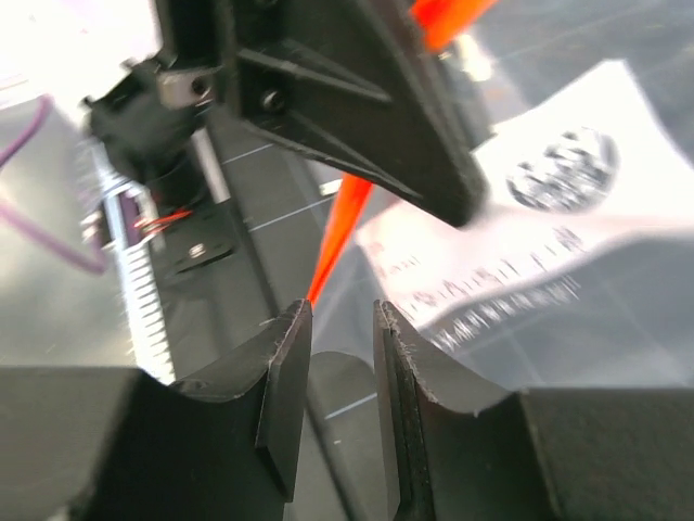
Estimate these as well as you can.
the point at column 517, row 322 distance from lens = 38.6 centimetres.
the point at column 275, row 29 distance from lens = 11.3 centimetres.
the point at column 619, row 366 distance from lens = 36.2 centimetres.
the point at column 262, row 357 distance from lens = 9.1 centimetres.
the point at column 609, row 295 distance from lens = 39.1 centimetres.
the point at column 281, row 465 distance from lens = 8.9 centimetres.
